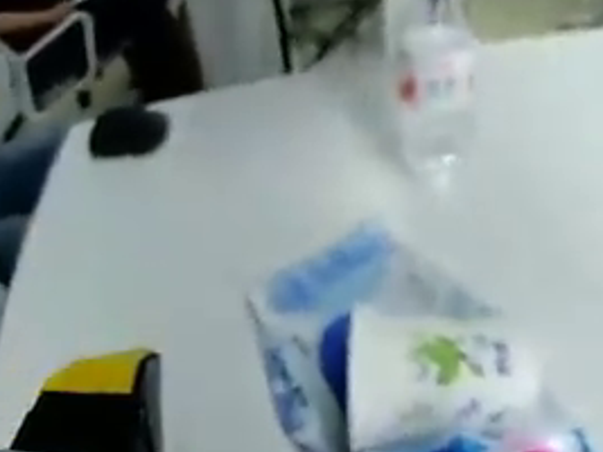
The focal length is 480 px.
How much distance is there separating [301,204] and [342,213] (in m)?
0.036

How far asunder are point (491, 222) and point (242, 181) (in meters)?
0.212

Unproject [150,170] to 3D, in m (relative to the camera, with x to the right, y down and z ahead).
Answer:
(-0.150, -0.049, 0.455)

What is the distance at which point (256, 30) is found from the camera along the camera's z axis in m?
1.728

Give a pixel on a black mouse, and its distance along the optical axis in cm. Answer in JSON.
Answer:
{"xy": [127, 129], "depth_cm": 48.2}

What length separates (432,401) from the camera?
18.5cm

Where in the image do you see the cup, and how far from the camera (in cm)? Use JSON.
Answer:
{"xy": [439, 376], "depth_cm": 18.9}

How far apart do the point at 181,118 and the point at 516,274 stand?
0.388 meters

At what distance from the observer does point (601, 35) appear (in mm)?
549

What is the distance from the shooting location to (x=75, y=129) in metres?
0.545

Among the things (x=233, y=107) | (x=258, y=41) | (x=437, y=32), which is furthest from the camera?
(x=258, y=41)

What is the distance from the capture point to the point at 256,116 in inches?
19.60

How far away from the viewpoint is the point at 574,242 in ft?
1.002

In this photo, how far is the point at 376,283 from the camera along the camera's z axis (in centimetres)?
30.4

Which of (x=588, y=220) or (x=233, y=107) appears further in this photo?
(x=233, y=107)

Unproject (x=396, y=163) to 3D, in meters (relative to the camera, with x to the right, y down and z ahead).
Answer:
(0.081, -0.053, 0.405)

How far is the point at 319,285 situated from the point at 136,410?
0.229 m

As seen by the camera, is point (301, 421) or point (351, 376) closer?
point (351, 376)

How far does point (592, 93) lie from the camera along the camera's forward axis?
440mm
